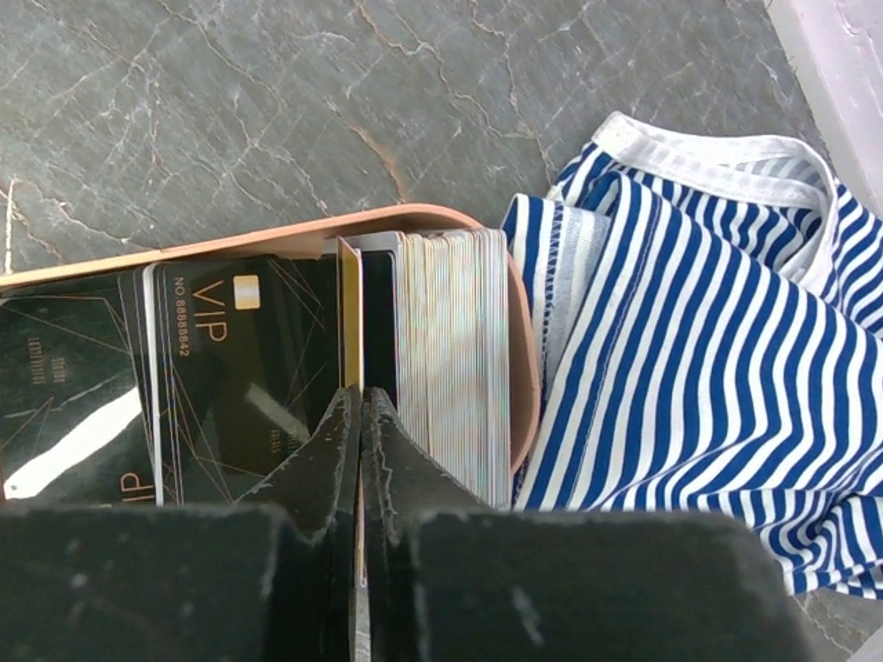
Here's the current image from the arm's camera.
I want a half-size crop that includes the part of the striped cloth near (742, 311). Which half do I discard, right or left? Left.
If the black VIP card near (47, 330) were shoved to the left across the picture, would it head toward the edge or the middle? The edge.
